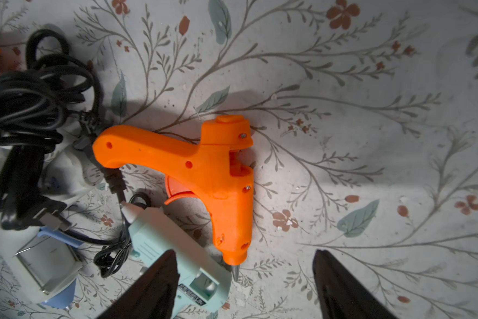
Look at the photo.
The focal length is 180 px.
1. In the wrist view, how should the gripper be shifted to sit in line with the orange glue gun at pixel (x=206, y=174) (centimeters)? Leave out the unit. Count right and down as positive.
[-2.9, -2.3]
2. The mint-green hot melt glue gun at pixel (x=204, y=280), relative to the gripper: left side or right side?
left
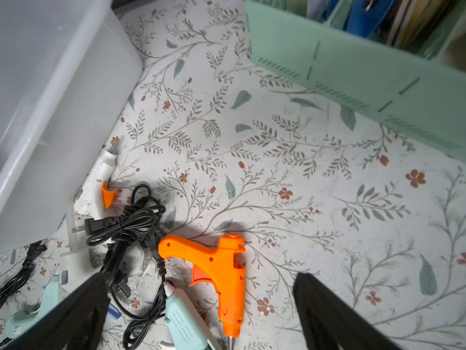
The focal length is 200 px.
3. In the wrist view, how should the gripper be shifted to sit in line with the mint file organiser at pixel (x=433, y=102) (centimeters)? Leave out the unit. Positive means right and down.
[19.1, -6.3]
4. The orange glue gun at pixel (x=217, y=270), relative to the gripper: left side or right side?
right
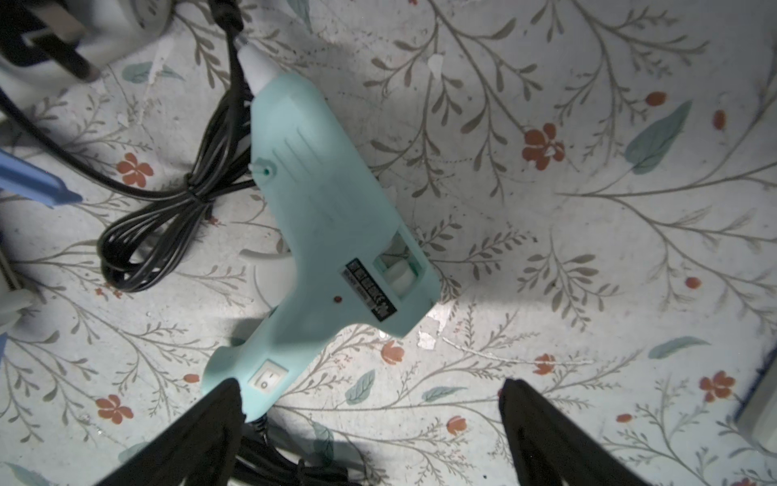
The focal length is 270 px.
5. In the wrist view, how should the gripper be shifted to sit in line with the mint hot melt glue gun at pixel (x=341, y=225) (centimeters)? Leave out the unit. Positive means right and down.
[-1.3, -4.9]
